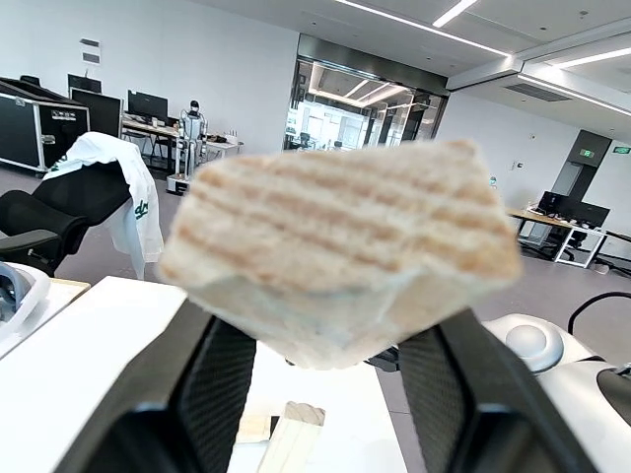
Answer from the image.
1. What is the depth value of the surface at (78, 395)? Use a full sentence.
The distance from the camera to the surface at (78, 395) is 0.475 m.
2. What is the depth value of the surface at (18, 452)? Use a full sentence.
The distance from the camera to the surface at (18, 452) is 0.380 m.
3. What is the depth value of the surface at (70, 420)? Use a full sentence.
The distance from the camera to the surface at (70, 420) is 0.437 m.
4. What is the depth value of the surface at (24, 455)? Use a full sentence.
The distance from the camera to the surface at (24, 455) is 0.378 m.
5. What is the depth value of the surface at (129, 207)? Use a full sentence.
The distance from the camera to the surface at (129, 207) is 1.514 m.
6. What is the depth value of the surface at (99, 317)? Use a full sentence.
The distance from the camera to the surface at (99, 317) is 0.638 m.
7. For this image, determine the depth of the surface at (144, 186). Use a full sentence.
From where the picture was taken, the surface at (144, 186) is about 1.529 m away.
